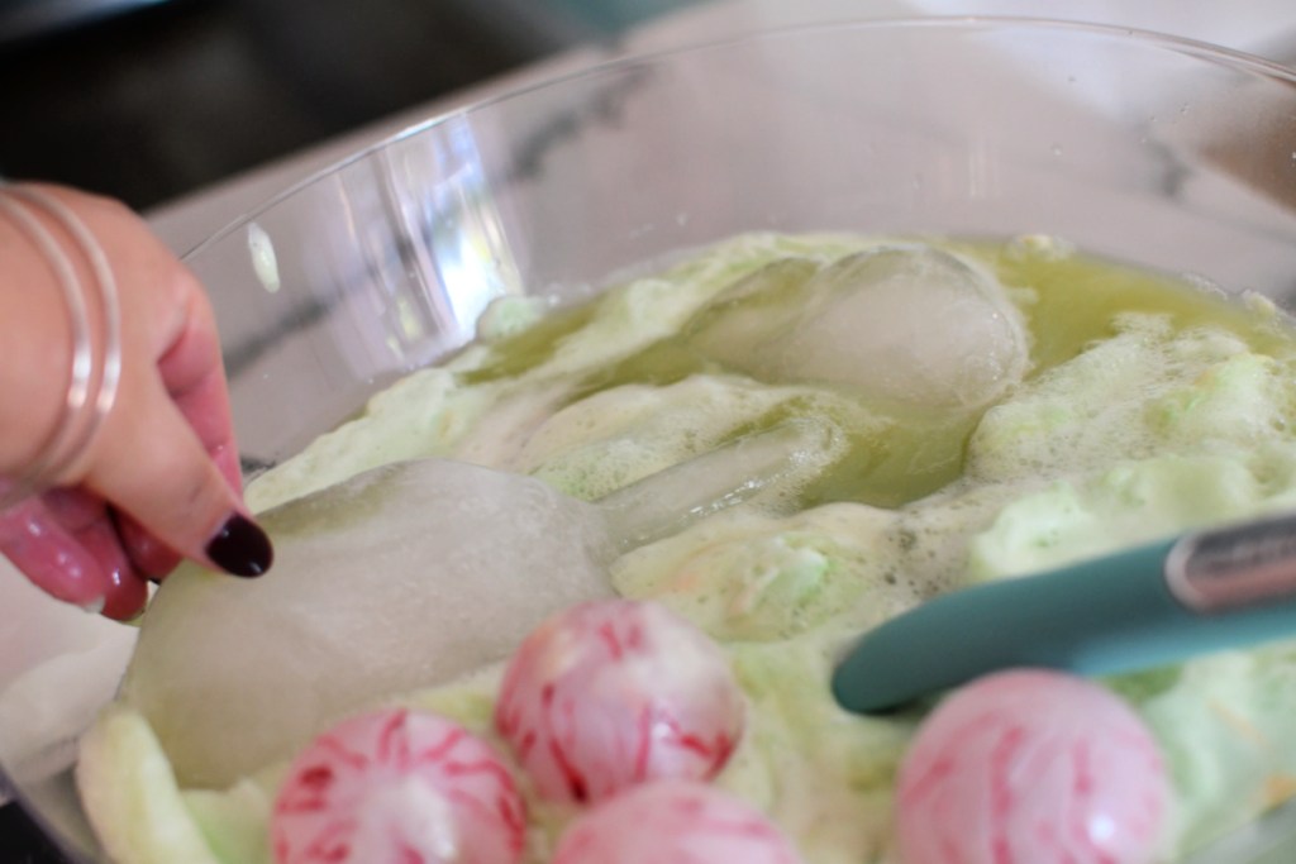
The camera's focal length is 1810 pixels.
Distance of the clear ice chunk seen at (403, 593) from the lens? Along the camera's viewing axis, the clear ice chunk seen at (403, 593) is 363 millimetres out.
